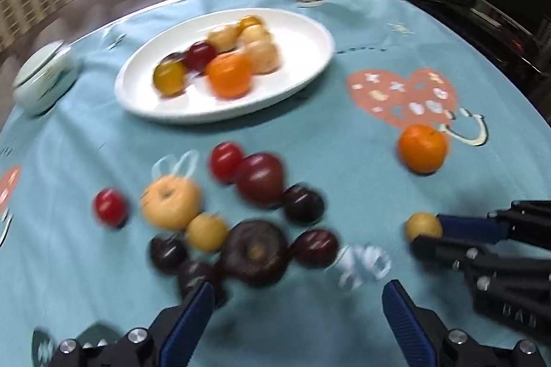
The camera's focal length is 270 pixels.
Suppose the orange at (423, 147) moved straight down the image without any sideways drift. Would it end up in the right half of the frame?
Answer: Yes
Cutting away the image from the bottom up, is the big wrinkled dark fruit at (254, 256) gone before the red tomato at (226, 156)?
Answer: Yes
If the camera were centred on the orange at (423, 147) and should pan to centre the big wrinkled dark fruit at (254, 256), which pan direction would be an error, left or right?
Answer: Right
